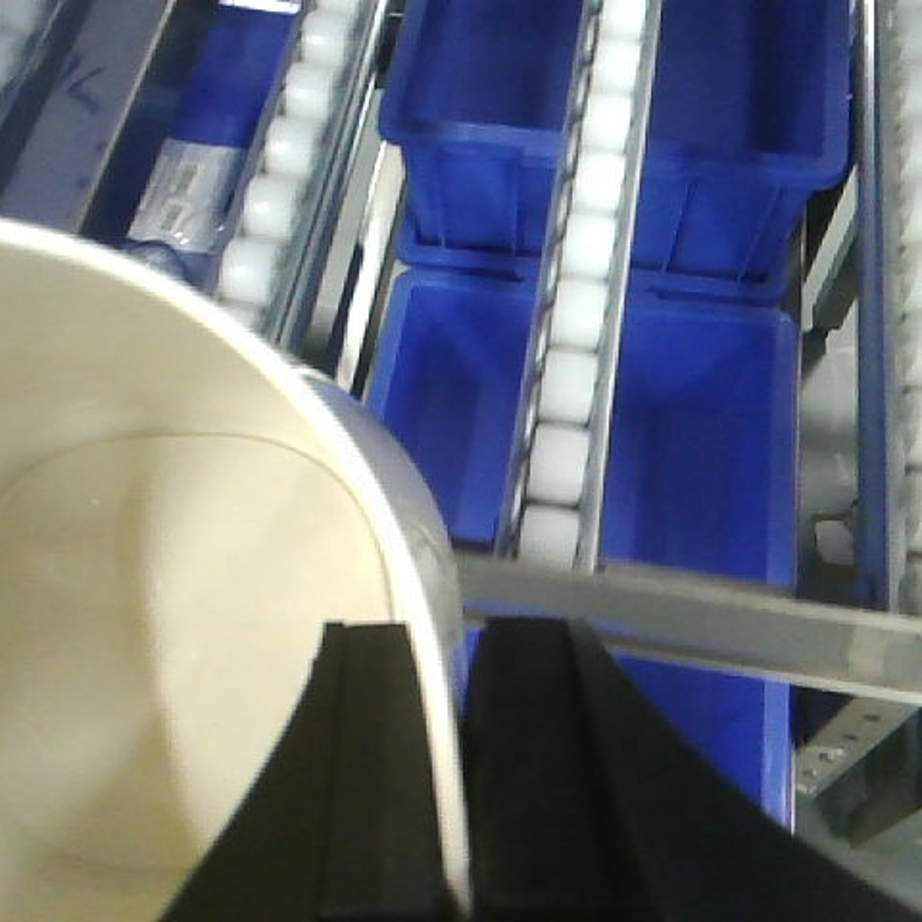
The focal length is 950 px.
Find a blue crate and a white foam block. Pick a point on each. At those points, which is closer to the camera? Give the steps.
Blue crate: at (750, 123), depth: about 87.4 cm
White foam block: at (550, 529), depth: about 37.9 cm
Comparison: 37.9 < 87.4
Closer: white foam block
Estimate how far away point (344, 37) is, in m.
0.481
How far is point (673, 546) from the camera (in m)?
0.849
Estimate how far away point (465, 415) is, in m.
0.852
